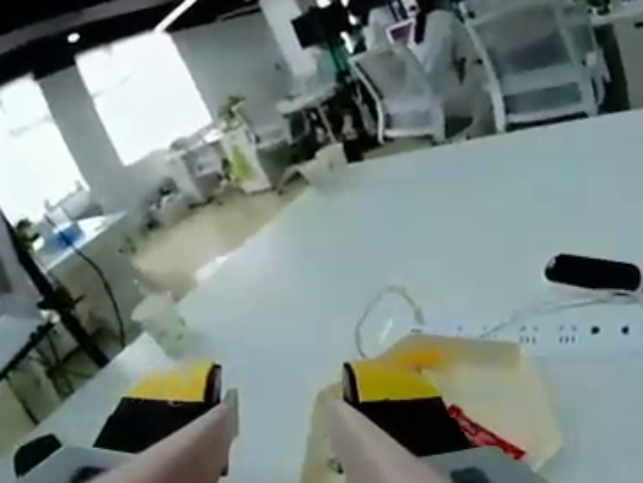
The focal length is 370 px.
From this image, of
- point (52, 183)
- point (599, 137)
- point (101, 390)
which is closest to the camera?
point (101, 390)

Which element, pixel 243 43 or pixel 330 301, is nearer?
pixel 330 301

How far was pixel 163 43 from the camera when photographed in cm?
465.0

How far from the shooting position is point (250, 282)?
669 millimetres

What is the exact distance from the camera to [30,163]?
3.397m

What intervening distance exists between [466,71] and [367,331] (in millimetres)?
1865

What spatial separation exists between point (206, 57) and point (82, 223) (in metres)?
3.680

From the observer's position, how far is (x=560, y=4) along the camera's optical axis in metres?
1.014

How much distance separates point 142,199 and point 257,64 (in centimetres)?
289.4

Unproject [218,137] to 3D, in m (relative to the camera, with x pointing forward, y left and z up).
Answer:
(3.884, 1.122, 1.137)

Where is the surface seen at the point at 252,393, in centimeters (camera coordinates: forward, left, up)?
(41.7, 7.7, -18.4)

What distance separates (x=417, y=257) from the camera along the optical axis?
533 millimetres

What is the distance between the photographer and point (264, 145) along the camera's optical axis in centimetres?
357.0

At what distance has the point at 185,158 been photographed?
4.264 metres

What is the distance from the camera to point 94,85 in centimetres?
394.9

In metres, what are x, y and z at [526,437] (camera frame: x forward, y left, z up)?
(0.227, -0.158, -0.154)

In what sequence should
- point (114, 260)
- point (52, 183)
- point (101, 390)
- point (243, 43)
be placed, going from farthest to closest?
point (243, 43) → point (52, 183) → point (114, 260) → point (101, 390)

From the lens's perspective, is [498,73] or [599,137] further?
[498,73]

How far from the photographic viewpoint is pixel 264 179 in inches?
149.55

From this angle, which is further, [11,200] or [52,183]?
[52,183]

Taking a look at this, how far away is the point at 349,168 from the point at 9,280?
35.66 inches

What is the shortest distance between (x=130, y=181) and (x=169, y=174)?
0.583 meters

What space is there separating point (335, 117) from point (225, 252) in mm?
1870
